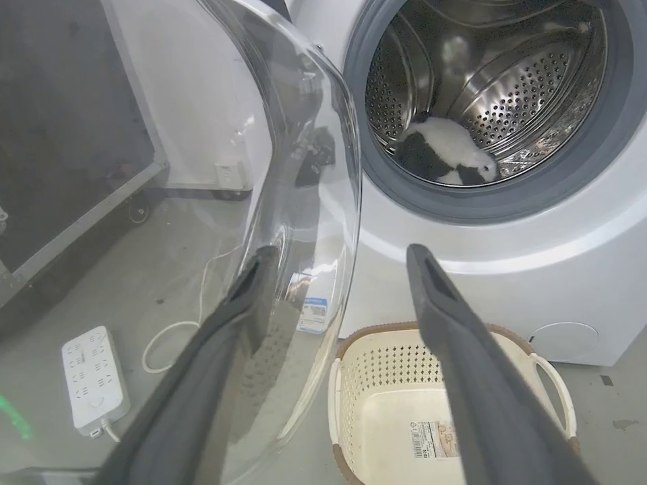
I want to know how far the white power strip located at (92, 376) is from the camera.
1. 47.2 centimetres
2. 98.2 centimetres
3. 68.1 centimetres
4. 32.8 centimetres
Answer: 3.
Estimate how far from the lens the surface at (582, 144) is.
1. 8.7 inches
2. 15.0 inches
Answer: 2.
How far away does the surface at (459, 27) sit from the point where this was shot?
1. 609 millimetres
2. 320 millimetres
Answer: 1.
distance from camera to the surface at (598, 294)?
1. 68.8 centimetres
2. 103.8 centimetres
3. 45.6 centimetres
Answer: 3.
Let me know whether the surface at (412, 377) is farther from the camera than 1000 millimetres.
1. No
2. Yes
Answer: 1.
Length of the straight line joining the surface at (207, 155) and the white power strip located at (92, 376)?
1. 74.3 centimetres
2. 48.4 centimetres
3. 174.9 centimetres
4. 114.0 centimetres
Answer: 1.
